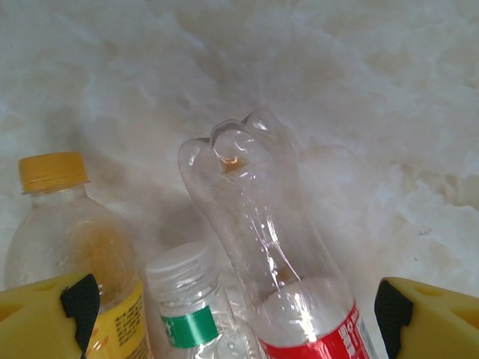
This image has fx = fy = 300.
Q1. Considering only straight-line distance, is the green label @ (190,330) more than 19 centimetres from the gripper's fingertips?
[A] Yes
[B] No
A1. B

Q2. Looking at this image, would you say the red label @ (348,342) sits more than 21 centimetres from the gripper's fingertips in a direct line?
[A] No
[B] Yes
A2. A

